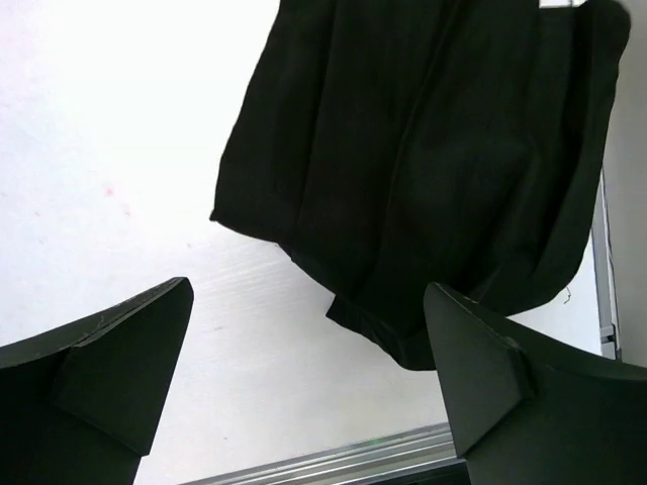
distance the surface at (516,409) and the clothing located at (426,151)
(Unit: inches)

10.0

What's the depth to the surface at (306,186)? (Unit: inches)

12.5

